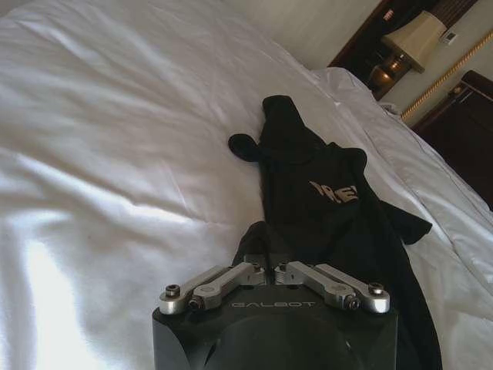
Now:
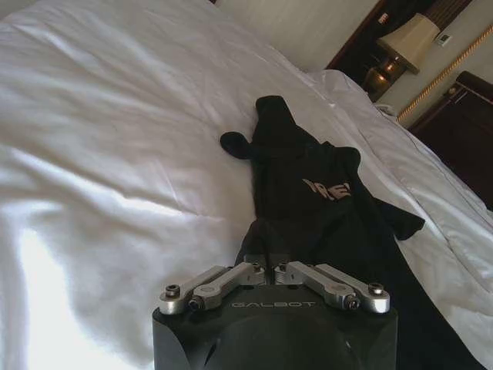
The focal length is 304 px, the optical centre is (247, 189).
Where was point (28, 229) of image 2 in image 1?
[34, 240]
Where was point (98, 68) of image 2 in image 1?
[104, 67]
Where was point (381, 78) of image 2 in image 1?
[386, 76]
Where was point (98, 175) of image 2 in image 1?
[106, 181]
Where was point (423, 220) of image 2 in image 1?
[430, 224]
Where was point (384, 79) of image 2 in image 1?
[389, 77]
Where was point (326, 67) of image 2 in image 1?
[330, 64]
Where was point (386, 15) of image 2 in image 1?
[391, 11]
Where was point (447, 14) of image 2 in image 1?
[454, 12]
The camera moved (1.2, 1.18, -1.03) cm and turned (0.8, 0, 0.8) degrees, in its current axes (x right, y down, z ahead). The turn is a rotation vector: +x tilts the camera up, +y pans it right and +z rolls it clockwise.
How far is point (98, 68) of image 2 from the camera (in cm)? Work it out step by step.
Same point in image 1: (104, 67)
Lens distortion: small
With the camera's turn undone = (104, 67) rotated by (-0.8, 0, -0.8) degrees = (103, 74)
Parallax in y = 74 - 68 = 6 px, too small to triangulate
Depth: about 41.4 cm
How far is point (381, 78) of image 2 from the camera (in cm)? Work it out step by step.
Same point in image 1: (386, 76)
Lens distortion: small
With the camera's turn undone = (386, 76) rotated by (-0.8, 0, -0.8) degrees = (384, 79)
Parallax in x = 384 - 381 = 3 px, too small to triangulate
Depth: about 246.0 cm
